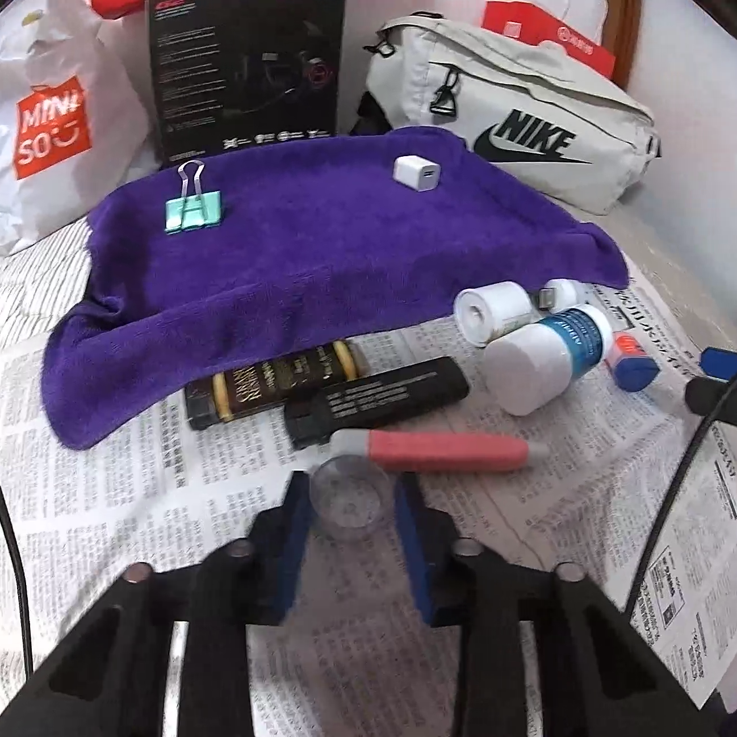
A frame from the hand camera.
Q1. Planning a pinch grasp on the red pen: how wide is it? (Unit: meters)
A1. 0.014 meters

Q2. I want to know how far the teal binder clip is from the camera. (Unit: meters)
A2. 0.211 meters

Q3. Tell me how far it is between the red pen near (x=393, y=451) and the purple towel near (x=321, y=248). (Unit: meters)
A3. 0.141 meters

Q4. Need the farther of the red pen and the purple towel from the camera.
A4. The purple towel

